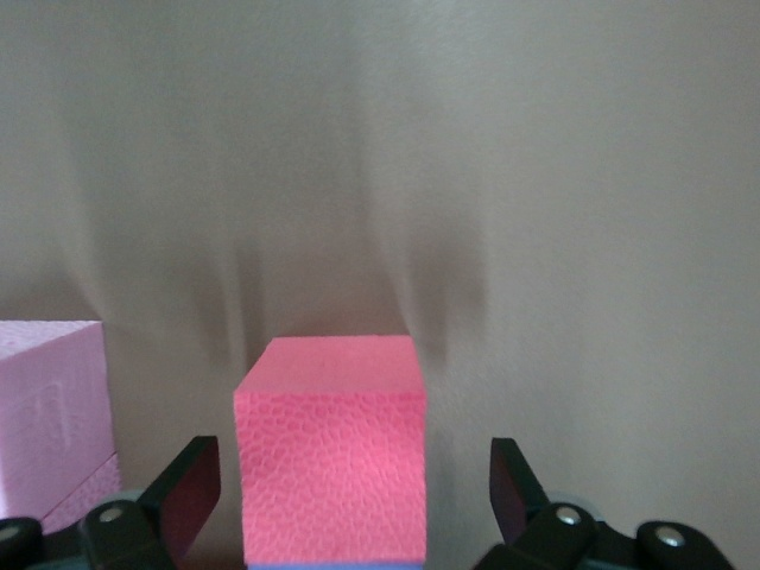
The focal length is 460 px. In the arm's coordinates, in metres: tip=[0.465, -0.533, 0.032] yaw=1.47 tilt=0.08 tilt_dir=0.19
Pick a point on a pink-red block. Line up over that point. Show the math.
Pink-red block: pixel (333, 458)
Spot straight below the gripper: (355, 463)
Offset right in the image ≈ -0.005 m
Offset up in the image ≈ 0.015 m
Image right, in the arm's axes = (cos(yaw), sin(yaw)) = (cos(1.47), sin(1.47)) = (0.101, 0.995)
Image up, in the arm's axes = (-sin(yaw), cos(yaw)) = (-0.995, 0.101)
Move = offset right * image right + offset up * image up = -0.005 * (0.101, 0.995) + 0.015 * (-0.995, 0.101) = (-0.015, -0.003) m
Target = tip + move = (0.465, -0.533) + (-0.015, -0.003) = (0.450, -0.536) m
Distance to move = sqrt((-0.015)^2 + (-0.003)^2) = 0.015 m
Lined up before the move (within 0.02 m)? 0.015 < 0.02, so yes
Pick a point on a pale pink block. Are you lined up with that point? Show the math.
Pale pink block: pixel (45, 416)
Spot straight below the gripper: (355, 463)
Offset right in the image ≈ -0.111 m
Offset up in the image ≈ 0.018 m
Image right, in the arm's axes = (cos(yaw), sin(yaw)) = (cos(1.47), sin(1.47)) = (0.101, 0.995)
Image up, in the arm's axes = (-sin(yaw), cos(yaw)) = (-0.995, 0.101)
Move = offset right * image right + offset up * image up = -0.111 * (0.101, 0.995) + 0.018 * (-0.995, 0.101) = (-0.029, -0.109) m
Target = tip + move = (0.465, -0.533) + (-0.029, -0.109) = (0.436, -0.642) m
Distance to move = sqrt((-0.029)^2 + (-0.109)^2) = 0.113 m
Lined up (within 0.02 m)? 0.113 >= 0.02, so no
